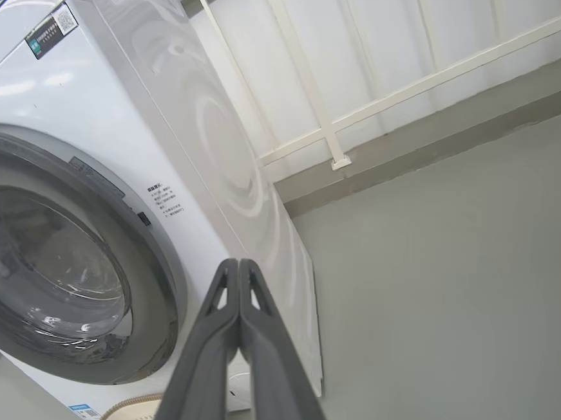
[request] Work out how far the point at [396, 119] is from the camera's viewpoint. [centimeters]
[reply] approx. 120.8 centimeters
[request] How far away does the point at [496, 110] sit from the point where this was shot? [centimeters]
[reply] approx. 101.7 centimeters
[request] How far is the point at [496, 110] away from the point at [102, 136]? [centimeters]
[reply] approx. 108.7 centimeters
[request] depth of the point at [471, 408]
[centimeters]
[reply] approx. 46.8 centimeters
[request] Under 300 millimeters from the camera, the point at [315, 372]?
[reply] no
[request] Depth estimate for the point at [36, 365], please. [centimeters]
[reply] approx. 51.2 centimeters
